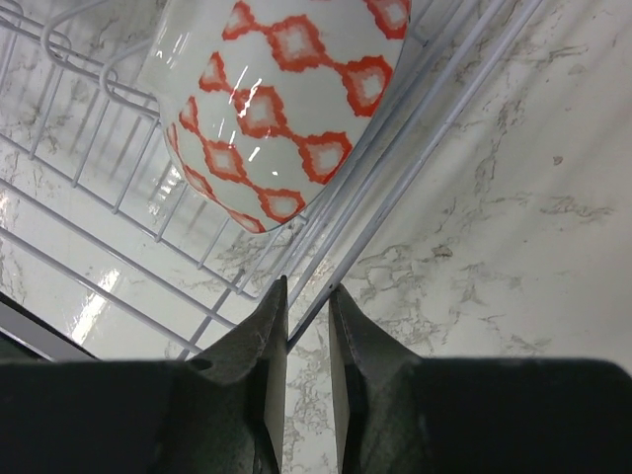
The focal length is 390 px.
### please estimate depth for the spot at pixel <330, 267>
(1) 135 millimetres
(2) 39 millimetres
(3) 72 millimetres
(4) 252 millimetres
4

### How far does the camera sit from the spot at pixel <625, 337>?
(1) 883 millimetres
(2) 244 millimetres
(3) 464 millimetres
2

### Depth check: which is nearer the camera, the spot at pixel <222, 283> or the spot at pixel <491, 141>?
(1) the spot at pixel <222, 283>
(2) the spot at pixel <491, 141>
2

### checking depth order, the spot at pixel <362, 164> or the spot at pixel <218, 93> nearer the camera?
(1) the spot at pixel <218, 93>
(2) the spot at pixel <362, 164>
1

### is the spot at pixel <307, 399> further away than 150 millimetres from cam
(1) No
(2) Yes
2

